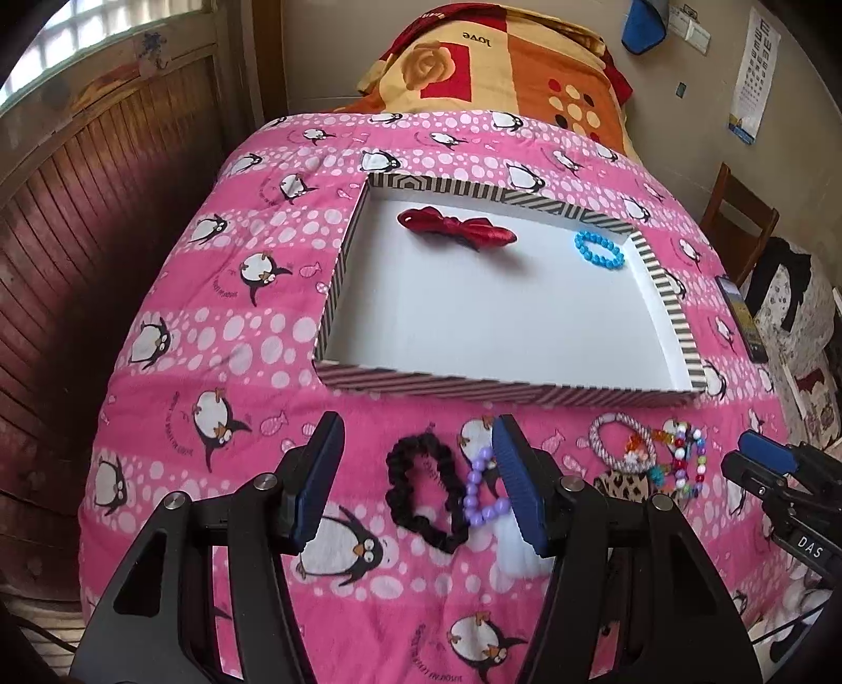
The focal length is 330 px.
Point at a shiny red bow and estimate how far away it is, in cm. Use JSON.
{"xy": [455, 228], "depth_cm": 28.5}
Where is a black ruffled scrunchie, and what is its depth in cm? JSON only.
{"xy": [416, 490], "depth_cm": 18.9}
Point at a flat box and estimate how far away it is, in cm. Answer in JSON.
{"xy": [505, 390], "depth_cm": 20.1}
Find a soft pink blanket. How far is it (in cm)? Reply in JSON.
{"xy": [221, 337], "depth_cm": 22.6}
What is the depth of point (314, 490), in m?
0.081
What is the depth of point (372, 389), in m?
0.215
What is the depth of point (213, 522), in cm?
6.3
